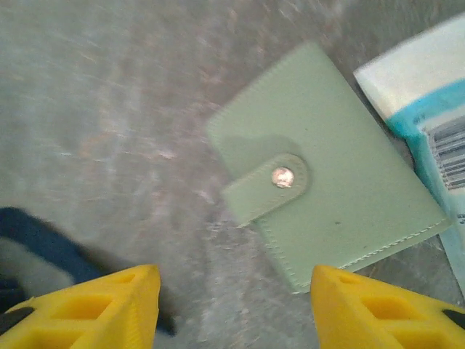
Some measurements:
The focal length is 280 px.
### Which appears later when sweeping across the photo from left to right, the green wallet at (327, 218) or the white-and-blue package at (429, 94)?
the white-and-blue package

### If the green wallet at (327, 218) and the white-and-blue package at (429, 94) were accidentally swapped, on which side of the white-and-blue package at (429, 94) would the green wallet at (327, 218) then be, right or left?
right

